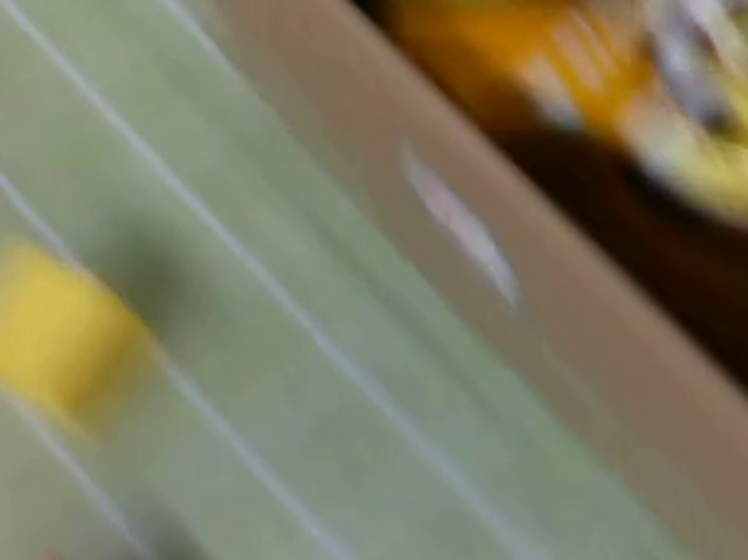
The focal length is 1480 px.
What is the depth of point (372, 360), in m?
0.44
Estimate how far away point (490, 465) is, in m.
0.43
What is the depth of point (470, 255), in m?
0.37
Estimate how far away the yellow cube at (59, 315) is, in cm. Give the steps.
True size ~ 4.0 cm
Endpoints: (5, 391), (90, 274)
Size in the image = sqrt((90 - 5)**2 + (391 - 274)**2) = 145 px
Depth = focal length * true size / size in the image = 1480 * 4.0 / 145 = 40.8 cm
